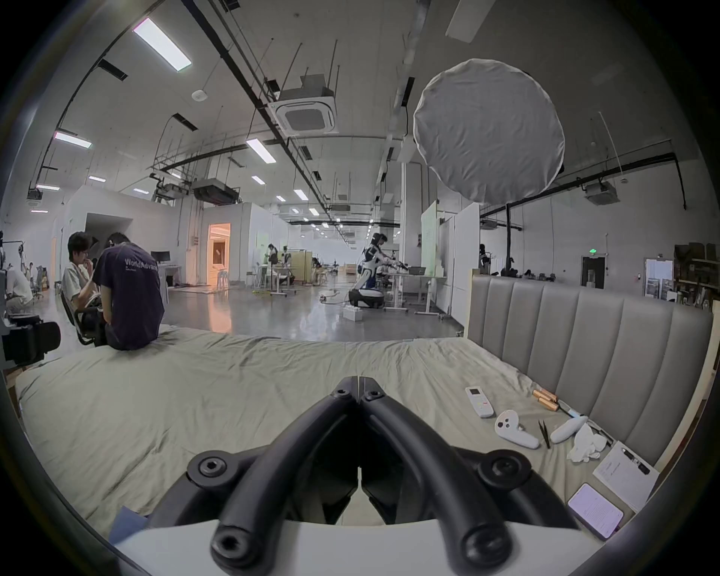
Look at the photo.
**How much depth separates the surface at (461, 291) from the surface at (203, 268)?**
3.19 m

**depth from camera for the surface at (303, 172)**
5.59 m

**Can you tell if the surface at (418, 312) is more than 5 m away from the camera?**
No

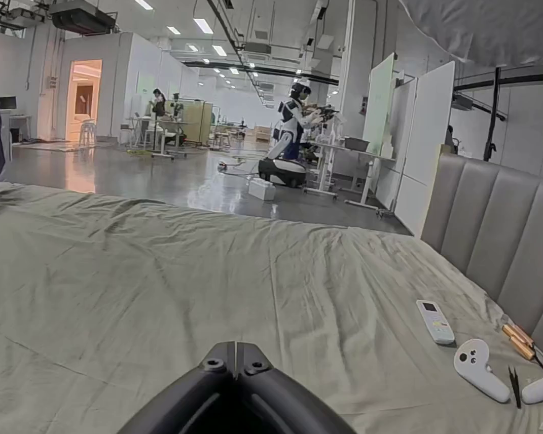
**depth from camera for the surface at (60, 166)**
3.74 m

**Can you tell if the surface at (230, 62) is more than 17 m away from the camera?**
No

